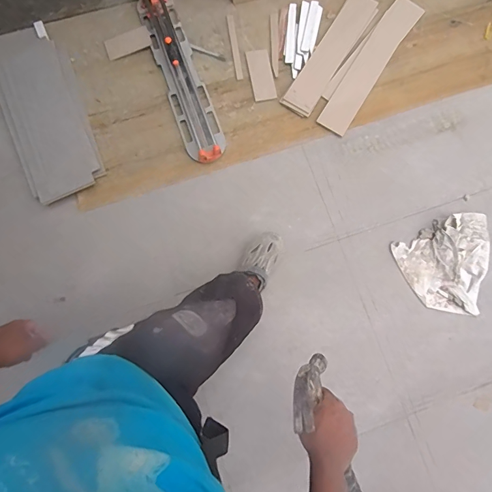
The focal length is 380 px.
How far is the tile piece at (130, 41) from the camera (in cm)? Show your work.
Edge pixels: (106, 52), (149, 35)
Physical size ≈ 17.8 cm
Size in the image = sqrt((149 - 106)^2 + (52 - 35)^2) = 46 px
Distance from the camera = focal length * physical size / size in the image = 380 * 17.8 / 46 = 147.0 cm
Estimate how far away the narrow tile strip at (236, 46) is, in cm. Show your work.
Edge pixels: (229, 13), (240, 80)
Physical size ≈ 26.2 cm
Size in the image = sqrt((240 - 229)^2 + (80 - 13)^2) = 68 px
Distance from the camera = focal length * physical size / size in the image = 380 * 26.2 / 68 = 146.4 cm
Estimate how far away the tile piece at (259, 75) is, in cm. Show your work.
Edge pixels: (255, 50), (266, 101)
Physical size ≈ 19.8 cm
Size in the image = sqrt((266 - 255)^2 + (101 - 50)^2) = 52 px
Distance from the camera = focal length * physical size / size in the image = 380 * 19.8 / 52 = 144.7 cm
